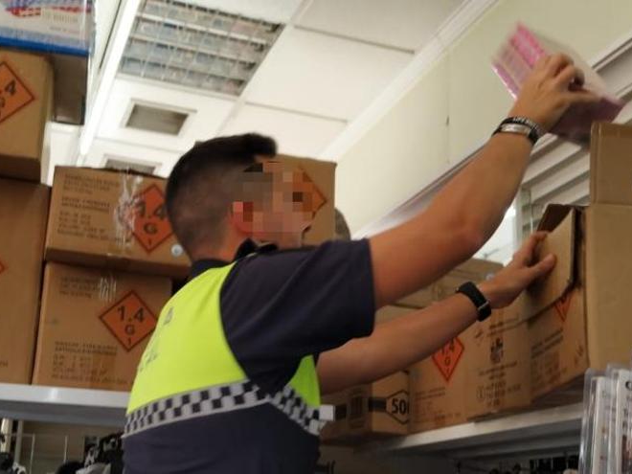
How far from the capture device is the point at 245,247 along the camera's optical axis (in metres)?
1.30

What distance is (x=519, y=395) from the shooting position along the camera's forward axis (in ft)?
4.92

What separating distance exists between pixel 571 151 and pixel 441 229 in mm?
1423

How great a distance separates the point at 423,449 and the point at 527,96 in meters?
1.21

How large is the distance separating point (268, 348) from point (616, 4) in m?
1.64

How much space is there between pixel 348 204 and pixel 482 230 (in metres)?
3.04

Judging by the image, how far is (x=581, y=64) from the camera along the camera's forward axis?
135cm

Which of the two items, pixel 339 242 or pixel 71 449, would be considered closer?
pixel 339 242

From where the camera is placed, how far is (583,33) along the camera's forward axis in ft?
8.03

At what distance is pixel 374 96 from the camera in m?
3.74

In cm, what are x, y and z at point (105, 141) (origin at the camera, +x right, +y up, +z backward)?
(-101, 46, -422)

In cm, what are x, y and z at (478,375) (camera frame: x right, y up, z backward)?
(31, -26, -170)

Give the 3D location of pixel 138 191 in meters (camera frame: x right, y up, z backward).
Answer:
(-0.40, 0.10, -1.97)

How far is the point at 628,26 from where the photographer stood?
224cm

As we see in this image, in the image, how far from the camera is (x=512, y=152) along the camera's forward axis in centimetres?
126

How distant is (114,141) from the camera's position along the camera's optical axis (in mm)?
4219

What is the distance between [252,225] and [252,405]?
0.90ft

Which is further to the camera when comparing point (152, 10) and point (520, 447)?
point (152, 10)

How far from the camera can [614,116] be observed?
54.4 inches

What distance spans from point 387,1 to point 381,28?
0.19 metres

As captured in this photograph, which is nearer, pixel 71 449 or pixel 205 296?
pixel 205 296

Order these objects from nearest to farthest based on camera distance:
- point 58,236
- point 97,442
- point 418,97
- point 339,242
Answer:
point 339,242, point 58,236, point 97,442, point 418,97

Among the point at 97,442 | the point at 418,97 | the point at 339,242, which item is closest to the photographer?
the point at 339,242
